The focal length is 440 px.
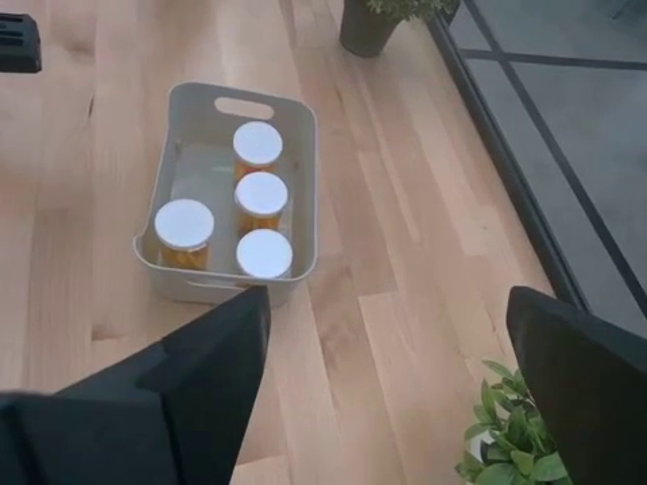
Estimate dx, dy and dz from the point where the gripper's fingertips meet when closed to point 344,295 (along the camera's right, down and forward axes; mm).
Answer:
(6, 33, 315)

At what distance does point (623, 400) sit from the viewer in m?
0.065

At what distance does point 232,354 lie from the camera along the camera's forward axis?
84 millimetres

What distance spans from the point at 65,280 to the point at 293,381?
20.7 centimetres

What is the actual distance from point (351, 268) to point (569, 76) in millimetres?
2436

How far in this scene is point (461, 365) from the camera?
415 mm

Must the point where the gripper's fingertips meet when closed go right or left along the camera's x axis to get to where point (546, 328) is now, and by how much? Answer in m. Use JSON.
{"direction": "right", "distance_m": 0.030}

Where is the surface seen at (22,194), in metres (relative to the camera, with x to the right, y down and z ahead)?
(-0.268, -0.043, 0.398)

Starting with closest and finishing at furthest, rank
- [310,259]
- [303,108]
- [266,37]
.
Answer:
[310,259] → [303,108] → [266,37]

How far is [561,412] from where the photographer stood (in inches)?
3.20

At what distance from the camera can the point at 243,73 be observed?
54.0 cm

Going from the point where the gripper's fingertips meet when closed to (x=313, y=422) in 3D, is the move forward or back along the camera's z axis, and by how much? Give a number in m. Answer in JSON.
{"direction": "forward", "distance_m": 0.250}

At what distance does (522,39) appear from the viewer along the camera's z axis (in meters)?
2.344

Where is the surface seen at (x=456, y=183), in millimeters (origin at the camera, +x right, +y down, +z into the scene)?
(165, -73, 536)

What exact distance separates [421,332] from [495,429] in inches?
5.30

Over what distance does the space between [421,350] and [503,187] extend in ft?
0.858

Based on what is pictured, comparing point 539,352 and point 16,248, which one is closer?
point 539,352

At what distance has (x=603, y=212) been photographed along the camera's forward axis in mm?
1829

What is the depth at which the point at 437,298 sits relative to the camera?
1.469 ft

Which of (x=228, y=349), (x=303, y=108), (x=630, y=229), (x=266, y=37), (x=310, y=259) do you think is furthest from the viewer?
(x=630, y=229)

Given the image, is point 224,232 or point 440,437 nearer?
point 440,437

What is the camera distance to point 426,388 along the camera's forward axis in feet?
1.295

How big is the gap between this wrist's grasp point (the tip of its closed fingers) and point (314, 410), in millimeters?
284

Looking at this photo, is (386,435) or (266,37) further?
(266,37)

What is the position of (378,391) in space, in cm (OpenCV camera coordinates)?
(4.9, 13.1, 38.4)

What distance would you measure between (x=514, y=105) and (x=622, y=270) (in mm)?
883
